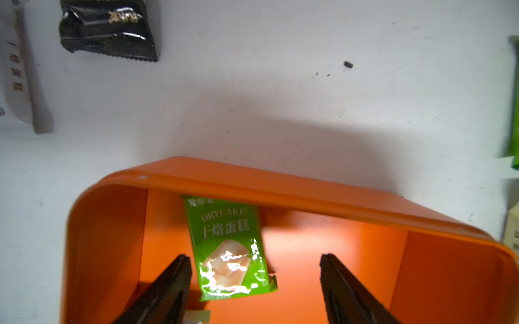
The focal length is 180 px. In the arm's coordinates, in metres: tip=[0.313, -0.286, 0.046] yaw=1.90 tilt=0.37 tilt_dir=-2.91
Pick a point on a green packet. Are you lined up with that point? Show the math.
Green packet: at (224, 223)
Where the gripper would land: (255, 241)
Gap right in the image: about -0.019 m
Gap up in the image: about 0.012 m
Image right, in the arm's axes = (cos(yaw), sin(yaw)) = (cos(1.90), sin(1.90)) = (-0.323, 0.946)
Image up, in the arm's axes = (-sin(yaw), cos(yaw)) = (-0.946, -0.323)
Move = gap right * image right + gap up * image up = -0.019 * (-0.323, 0.946) + 0.012 * (-0.946, -0.323) = (-0.005, -0.022) m
Target = tip + move = (0.313, -0.286) + (-0.005, -0.022) = (0.308, -0.308) m
Distance to move = sqrt((-0.005)^2 + (-0.022)^2) = 0.023 m
Lined up (within 0.02 m)? 0.023 >= 0.02, so no
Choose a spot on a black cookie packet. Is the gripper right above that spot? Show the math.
Black cookie packet: at (101, 26)
Where the gripper would land: (255, 241)
Gap right in the image: about -0.090 m
Gap up in the image: about 0.121 m
Image right, in the arm's axes = (cos(yaw), sin(yaw)) = (cos(1.90), sin(1.90)) = (-0.323, 0.946)
Image up, in the arm's axes = (-sin(yaw), cos(yaw)) = (-0.946, -0.323)
Move = gap right * image right + gap up * image up = -0.090 * (-0.323, 0.946) + 0.121 * (-0.946, -0.323) = (-0.085, -0.124) m
Target = tip + move = (0.313, -0.286) + (-0.085, -0.124) = (0.228, -0.410) m
Distance to move = sqrt((-0.085)^2 + (-0.124)^2) = 0.150 m
Lined up (within 0.02 m)? 0.150 >= 0.02, so no
